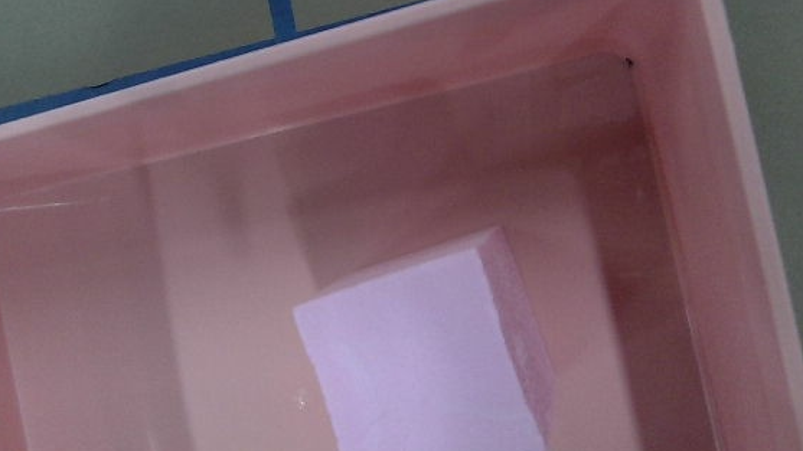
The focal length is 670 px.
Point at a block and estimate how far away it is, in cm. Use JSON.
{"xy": [424, 343], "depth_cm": 19.8}
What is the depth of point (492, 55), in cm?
21.9
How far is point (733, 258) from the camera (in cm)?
16.0
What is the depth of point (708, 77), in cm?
14.7
